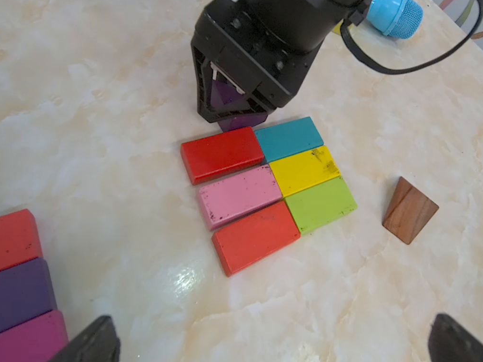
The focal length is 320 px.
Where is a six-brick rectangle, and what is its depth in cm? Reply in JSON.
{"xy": [271, 191], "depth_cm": 25.1}
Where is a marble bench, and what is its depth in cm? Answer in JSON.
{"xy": [21, 49], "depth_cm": 25.4}
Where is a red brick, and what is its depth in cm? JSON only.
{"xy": [220, 154], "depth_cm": 25.1}
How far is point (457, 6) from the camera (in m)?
0.538
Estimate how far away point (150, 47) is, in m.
0.295
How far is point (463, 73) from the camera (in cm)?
44.2
